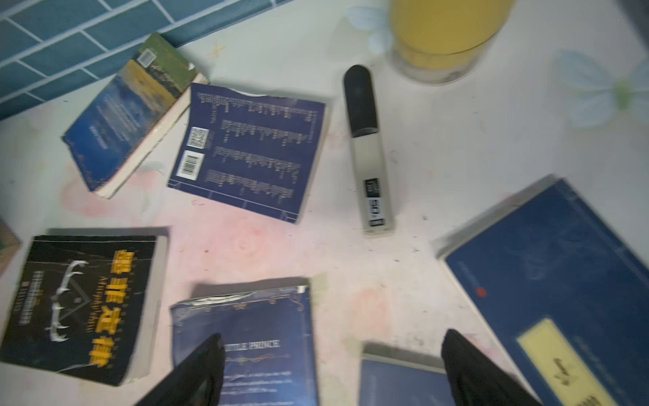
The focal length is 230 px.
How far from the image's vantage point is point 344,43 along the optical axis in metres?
0.297

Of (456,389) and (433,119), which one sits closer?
(456,389)

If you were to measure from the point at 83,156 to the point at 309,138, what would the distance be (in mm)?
333

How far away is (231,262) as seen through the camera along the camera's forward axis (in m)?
0.260

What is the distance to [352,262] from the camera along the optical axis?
23.5 cm

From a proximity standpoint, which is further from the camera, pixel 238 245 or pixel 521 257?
pixel 238 245

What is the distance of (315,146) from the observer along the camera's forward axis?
0.265 metres

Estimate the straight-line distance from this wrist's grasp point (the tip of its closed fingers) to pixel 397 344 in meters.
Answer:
0.150

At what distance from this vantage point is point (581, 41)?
0.790 feet

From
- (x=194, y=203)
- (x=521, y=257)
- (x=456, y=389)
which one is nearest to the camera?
(x=456, y=389)

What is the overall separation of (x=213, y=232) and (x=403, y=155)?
0.236m

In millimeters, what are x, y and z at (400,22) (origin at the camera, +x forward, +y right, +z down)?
(210, 69, -160)

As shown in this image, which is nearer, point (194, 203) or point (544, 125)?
point (544, 125)

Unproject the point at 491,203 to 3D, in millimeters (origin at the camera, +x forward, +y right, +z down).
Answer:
(222, 162, -4)

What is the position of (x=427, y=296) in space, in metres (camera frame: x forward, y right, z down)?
(0.216, 0.096, 0.078)

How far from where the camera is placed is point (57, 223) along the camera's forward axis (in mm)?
330

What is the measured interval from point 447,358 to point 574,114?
0.919 feet

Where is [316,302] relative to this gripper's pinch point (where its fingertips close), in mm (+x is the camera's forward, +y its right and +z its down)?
(138, -10, 40)

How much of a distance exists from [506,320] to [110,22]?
60.1 centimetres

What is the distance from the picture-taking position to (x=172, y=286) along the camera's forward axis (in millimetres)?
270

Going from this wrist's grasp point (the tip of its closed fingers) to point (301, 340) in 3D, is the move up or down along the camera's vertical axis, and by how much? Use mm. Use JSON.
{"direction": "down", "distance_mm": 69}

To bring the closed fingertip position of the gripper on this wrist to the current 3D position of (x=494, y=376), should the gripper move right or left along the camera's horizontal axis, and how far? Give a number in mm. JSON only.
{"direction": "right", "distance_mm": 50}

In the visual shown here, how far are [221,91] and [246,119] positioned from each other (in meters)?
0.055

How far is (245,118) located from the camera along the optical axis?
28.8cm

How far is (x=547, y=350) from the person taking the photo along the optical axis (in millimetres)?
181

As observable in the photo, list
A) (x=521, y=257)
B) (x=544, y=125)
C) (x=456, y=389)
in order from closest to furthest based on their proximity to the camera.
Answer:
(x=456, y=389)
(x=521, y=257)
(x=544, y=125)

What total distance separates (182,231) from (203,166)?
80 mm
